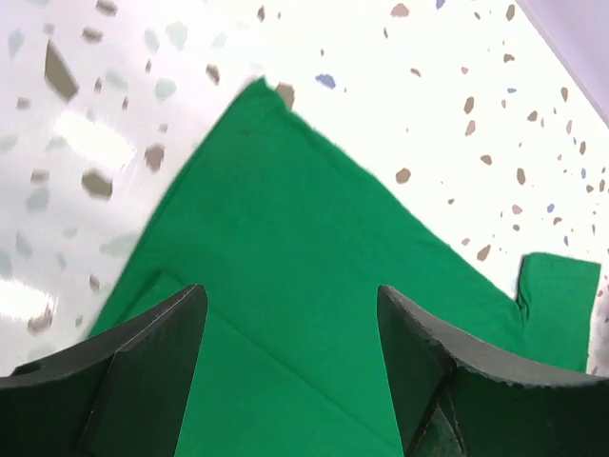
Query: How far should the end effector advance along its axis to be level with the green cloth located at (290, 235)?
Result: ~112 millimetres
